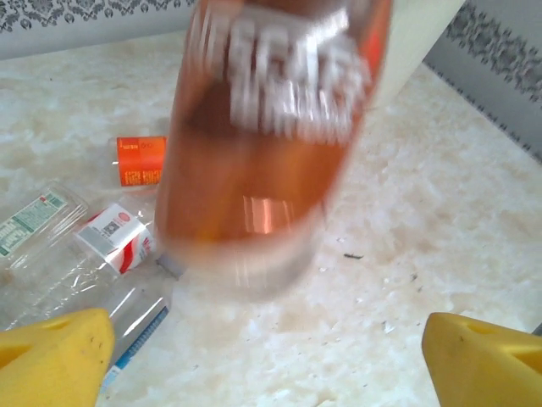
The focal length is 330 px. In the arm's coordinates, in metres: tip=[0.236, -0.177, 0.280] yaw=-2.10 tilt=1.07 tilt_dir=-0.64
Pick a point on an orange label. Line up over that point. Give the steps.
Orange label: at (140, 154)
Going straight down, the gripper lands at: (211, 401)
Gap right in the picture: about -0.107 m
Gap up in the picture: about 0.236 m
Picture right, in the arm's axes = (cos(yaw), sin(yaw)) = (cos(-2.10), sin(-2.10)) = (-0.505, -0.863)
Picture up, in the arm's axes = (-sin(yaw), cos(yaw)) = (0.863, -0.505)
Move = gap right * picture right + gap up * picture up = -0.107 * (-0.505, -0.863) + 0.236 * (0.863, -0.505) = (0.258, -0.027) m
New position = tip + move = (0.236, -0.177) + (0.258, -0.027) = (0.494, -0.204) m
Distance to move = sqrt(0.258^2 + (-0.027)^2) = 0.259 m
Lined up before the move (within 0.02 m)? 0.259 >= 0.02, so no
